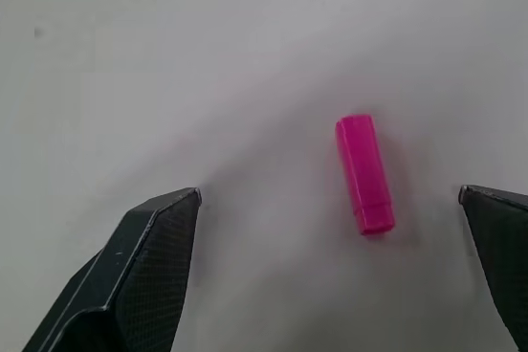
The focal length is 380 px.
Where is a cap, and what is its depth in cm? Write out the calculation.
Position in the image: (363, 173)
Edges: (350, 115), (379, 234)
Size in pixels = sqrt((379 - 350)**2 + (234 - 115)**2) = 122 px
Physical size ~ 3.3 cm
Depth = focal length * physical size / size in pixels = 380 * 3.3 / 122 = 10.3 cm
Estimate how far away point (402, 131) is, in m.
0.11
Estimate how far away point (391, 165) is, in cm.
11.0
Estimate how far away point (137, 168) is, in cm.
11.4
